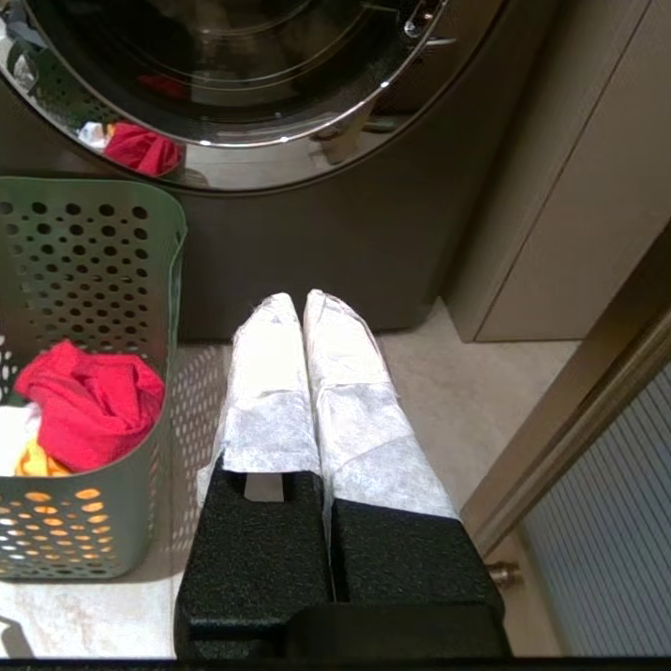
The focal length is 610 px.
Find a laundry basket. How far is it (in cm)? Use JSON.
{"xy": [42, 255], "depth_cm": 76.0}
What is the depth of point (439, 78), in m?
0.644
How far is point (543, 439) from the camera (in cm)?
59.6
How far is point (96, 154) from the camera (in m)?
0.670
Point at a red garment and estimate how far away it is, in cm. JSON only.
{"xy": [141, 149], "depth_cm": 66.9}
